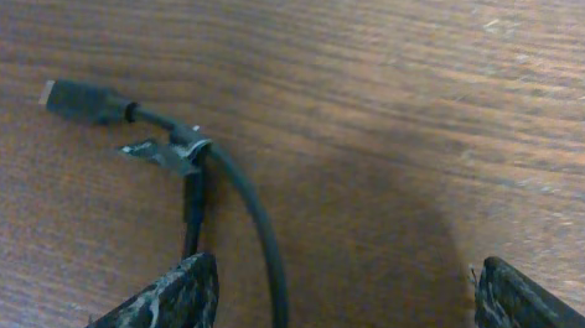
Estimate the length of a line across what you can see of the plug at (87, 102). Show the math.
Real size ≈ 1.4 cm
Endpoints: (84, 123), (91, 85)
Size in pixels = √((91 − 84)² + (123 − 85)²) = 39 px
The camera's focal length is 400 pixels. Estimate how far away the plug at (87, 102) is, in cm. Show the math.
Distance from the camera = focal length × real size / size in pixels = 400 × 1.4 / 39 = 14.4 cm
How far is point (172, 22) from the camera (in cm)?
14.9
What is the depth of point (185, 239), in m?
0.117
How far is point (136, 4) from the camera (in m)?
0.154
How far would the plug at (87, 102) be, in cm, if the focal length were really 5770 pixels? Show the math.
Distance from the camera = focal length × real size / size in pixels = 5770 × 1.4 / 39 = 207.1 cm
